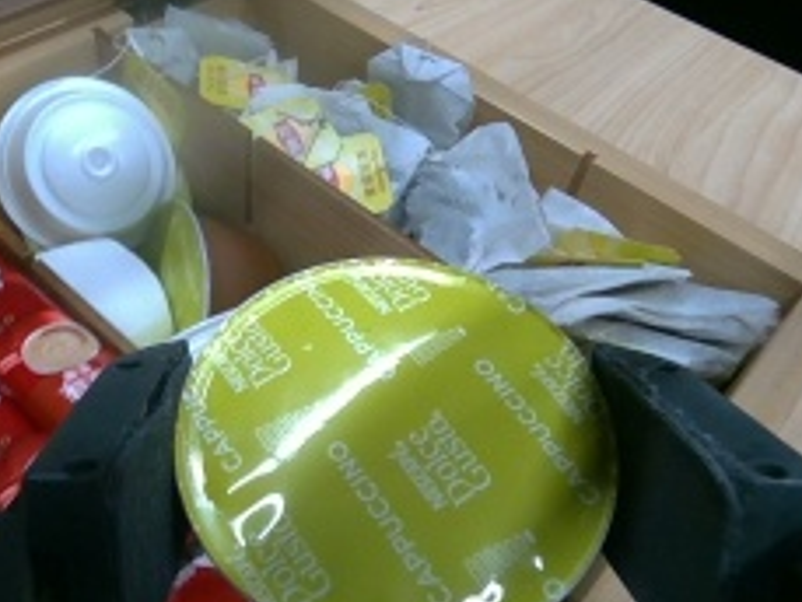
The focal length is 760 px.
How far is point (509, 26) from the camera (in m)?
0.407
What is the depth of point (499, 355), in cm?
8.5
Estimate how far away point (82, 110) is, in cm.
20.4
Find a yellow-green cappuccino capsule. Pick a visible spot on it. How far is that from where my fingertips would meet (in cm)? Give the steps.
Where the fingertips would meet: at (376, 407), depth ≈ 11.4 cm
Yellow-green cappuccino capsule: at (390, 453), depth ≈ 7.8 cm
Forward = object depth − fingertip depth = 7.8 − 11.4 = -3.6 cm
Right of the fingertips ≈ -0.2 cm
Down from the fingertips ≈ 0.2 cm
Total distance = √(forward² + right² + down²) = √((-3.6)² + (-0.2)² + 0.2²) = 3.6 cm
